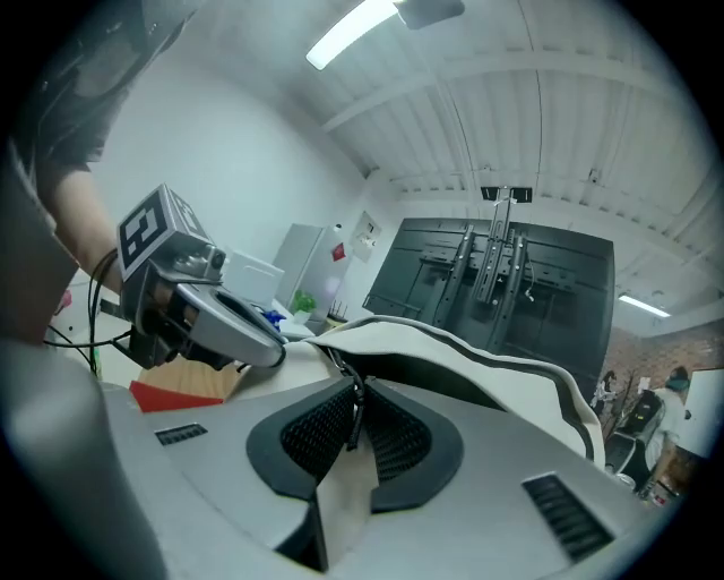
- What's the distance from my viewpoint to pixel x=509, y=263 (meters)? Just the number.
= 0.54
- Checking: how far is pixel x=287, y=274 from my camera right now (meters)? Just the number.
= 1.52
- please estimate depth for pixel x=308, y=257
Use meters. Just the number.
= 1.43
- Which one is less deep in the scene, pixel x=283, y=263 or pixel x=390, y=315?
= pixel x=390, y=315
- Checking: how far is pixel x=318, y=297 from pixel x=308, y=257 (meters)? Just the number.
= 0.40
